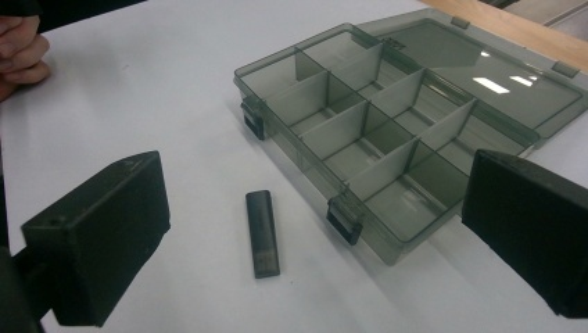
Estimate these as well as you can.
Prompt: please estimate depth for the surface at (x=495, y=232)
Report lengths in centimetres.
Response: Measured from the camera, the surface at (x=495, y=232) is 7.9 centimetres away.

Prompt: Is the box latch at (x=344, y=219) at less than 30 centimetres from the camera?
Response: yep

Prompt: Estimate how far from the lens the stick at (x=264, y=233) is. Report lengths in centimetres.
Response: The z-distance from the camera to the stick at (x=264, y=233) is 20.1 centimetres.

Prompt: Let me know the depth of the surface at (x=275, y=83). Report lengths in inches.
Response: From the lens, the surface at (x=275, y=83) is about 11.4 inches away.

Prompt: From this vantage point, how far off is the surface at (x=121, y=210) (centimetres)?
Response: The z-distance from the camera to the surface at (x=121, y=210) is 6.9 centimetres.

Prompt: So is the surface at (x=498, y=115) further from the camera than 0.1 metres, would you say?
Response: yep

